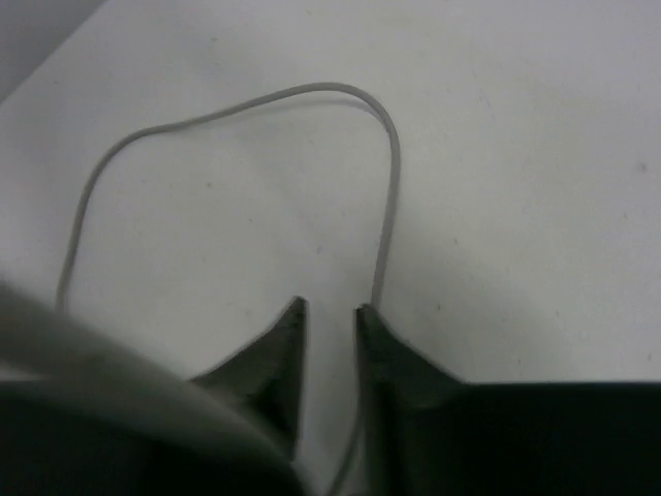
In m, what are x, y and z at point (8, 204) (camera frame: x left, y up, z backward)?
(0.251, 0.036, -0.309)

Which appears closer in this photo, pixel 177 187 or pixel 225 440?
pixel 225 440

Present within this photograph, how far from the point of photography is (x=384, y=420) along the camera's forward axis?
0.079 m

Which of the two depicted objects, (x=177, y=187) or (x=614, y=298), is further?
(x=177, y=187)

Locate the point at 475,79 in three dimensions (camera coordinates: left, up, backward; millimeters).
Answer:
(-66, 81, -190)

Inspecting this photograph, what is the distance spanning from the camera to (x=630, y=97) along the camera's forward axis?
0.159m

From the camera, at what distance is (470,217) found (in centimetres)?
16.6

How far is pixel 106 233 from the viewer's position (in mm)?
250

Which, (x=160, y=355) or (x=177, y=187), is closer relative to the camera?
(x=160, y=355)

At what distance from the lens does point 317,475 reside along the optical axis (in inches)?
5.92

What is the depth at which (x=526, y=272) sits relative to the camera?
15.0 centimetres

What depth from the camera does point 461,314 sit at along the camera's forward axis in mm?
153

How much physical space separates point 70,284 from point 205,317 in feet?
0.358

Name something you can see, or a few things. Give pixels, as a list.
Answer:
- cable (394, 177)

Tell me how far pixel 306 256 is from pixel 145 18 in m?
0.288

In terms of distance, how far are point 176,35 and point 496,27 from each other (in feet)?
0.774

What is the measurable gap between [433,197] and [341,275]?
5.2 cm

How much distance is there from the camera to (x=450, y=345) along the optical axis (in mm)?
150
